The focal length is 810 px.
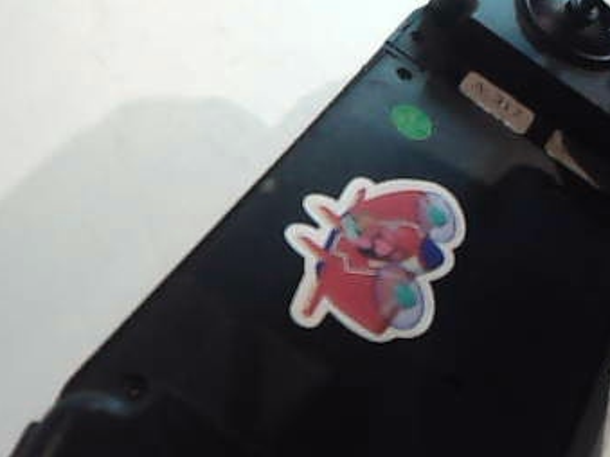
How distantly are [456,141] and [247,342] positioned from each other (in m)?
0.076

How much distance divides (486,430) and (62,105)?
4.63 inches

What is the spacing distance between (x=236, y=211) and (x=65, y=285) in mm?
39

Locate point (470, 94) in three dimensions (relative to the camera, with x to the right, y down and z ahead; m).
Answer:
(0.040, -0.032, 0.200)

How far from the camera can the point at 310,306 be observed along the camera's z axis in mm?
150

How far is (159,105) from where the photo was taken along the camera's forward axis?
0.199 m

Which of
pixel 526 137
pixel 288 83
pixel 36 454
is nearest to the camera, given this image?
pixel 36 454

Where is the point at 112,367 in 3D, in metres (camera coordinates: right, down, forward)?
(-0.031, 0.023, 0.132)

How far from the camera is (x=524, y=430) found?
0.493 feet

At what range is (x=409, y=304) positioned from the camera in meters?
0.158

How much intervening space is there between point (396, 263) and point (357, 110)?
41 mm

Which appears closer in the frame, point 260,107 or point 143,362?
point 143,362

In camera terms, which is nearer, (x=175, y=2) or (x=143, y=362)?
(x=143, y=362)

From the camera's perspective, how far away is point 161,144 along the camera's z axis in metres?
0.193

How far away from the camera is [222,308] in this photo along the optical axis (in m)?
0.145

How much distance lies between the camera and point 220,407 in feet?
0.435

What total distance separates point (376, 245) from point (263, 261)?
0.081ft

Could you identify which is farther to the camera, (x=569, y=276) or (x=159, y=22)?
(x=159, y=22)

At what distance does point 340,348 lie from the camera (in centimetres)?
14.7

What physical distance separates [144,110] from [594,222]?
0.356 feet

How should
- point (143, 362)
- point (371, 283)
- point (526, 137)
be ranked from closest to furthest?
point (143, 362) → point (371, 283) → point (526, 137)

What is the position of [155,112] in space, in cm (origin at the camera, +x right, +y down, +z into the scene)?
(-3.6, -2.8, 19.8)

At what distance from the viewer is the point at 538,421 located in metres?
0.153
